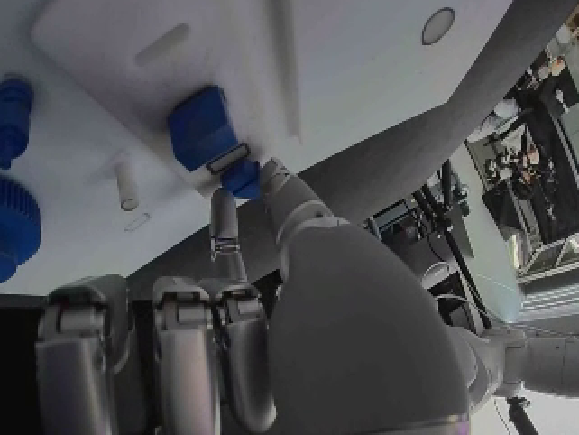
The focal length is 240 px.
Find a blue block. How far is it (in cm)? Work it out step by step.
Location: (202, 129)
Opposite edges: (185, 101), (216, 156)
Apparent size = sqrt((216 - 185)^2 + (156 - 101)^2) = 63 px
Actual size: about 2.0 cm
Depth = focal length * actual size / apparent size = 240 * 2.0 / 63 = 7.6 cm
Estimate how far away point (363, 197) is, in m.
0.395
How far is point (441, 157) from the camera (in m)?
0.399
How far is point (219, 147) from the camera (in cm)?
8.2
